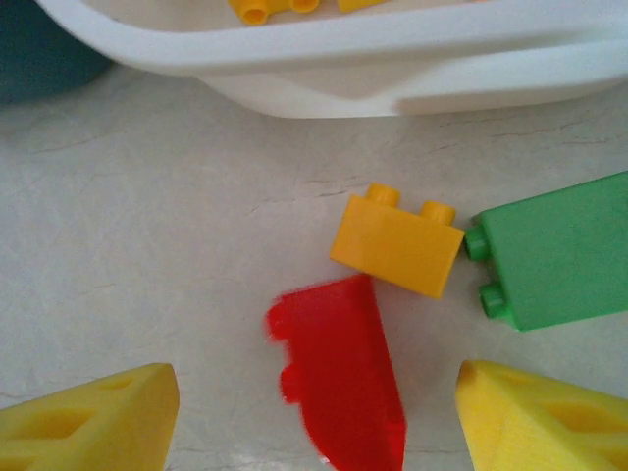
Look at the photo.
State whether the white bin @ (392,59) appears left or right of the gripper.
Right.
Depth of the red lego @ (339,373) from the viewer? Round it.
10 cm.
Going by the picture from the wrist, should the gripper shift up or shift down to point at the white bin @ (392,59)?
Up.
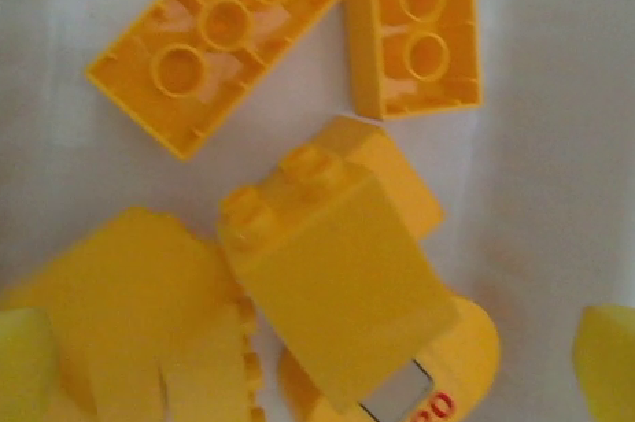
State whether the white bin @ (591,7) appears left or right of the gripper.
Right.
Depth of the white bin @ (591,7) from the viewer? Round it.
14 cm.
Going by the picture from the wrist, should the gripper shift up or shift down to point at the white bin @ (591,7)?
Up.
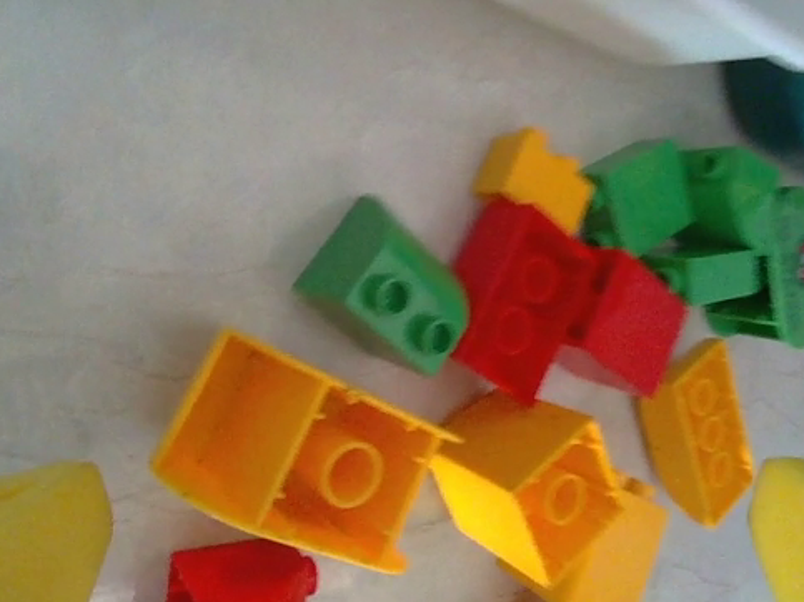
State whether the large orange-yellow brick @ (300,454) appears left or right of the gripper.
Left.
Depth of the large orange-yellow brick @ (300,454) from the viewer? Round it.
13 cm.
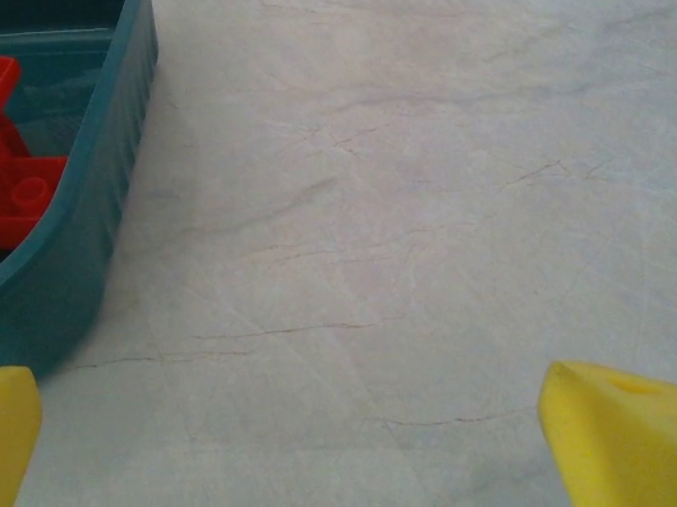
State whether the teal bin @ (96,226) appears left or right of the gripper.
Left.
Depth of the teal bin @ (96,226) from the viewer? Round it.
16 cm.
